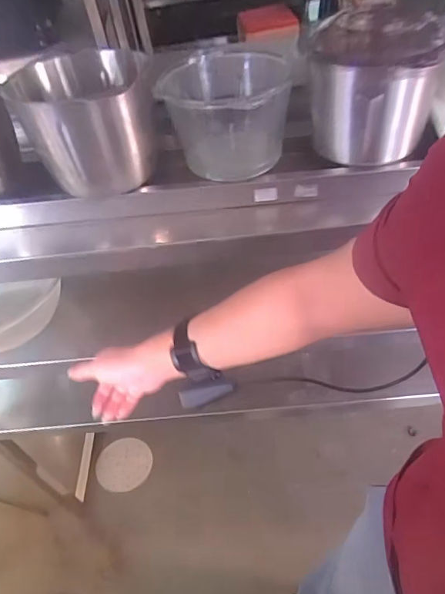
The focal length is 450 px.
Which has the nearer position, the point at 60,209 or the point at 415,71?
the point at 415,71

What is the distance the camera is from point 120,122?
0.676m

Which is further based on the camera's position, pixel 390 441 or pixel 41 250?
pixel 390 441

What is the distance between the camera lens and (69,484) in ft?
4.533

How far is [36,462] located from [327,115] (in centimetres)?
117.3

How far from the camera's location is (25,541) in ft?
4.401

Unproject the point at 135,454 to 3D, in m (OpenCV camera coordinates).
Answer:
(-0.310, 0.580, 1.569)

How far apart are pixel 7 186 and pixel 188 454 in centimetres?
110.7

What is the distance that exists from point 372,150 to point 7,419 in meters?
0.955

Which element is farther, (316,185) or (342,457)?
(342,457)

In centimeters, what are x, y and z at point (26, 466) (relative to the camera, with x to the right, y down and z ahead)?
(-59.3, 52.5, 132.6)

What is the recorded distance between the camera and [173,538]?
1.396 metres

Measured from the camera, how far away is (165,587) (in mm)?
1289

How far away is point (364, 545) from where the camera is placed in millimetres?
656

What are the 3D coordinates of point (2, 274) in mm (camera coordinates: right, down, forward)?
(-317, -23, 689)

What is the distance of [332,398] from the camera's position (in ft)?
3.223

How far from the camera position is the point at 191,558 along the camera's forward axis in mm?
1354

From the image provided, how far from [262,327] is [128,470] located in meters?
1.254

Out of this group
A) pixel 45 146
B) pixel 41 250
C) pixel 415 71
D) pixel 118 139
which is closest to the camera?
pixel 415 71

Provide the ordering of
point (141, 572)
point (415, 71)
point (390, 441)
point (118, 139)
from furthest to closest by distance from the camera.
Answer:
point (390, 441)
point (141, 572)
point (118, 139)
point (415, 71)

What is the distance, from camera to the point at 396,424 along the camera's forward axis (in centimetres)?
155.6

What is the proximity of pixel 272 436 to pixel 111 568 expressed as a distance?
0.703 m

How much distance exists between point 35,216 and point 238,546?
47.43 inches
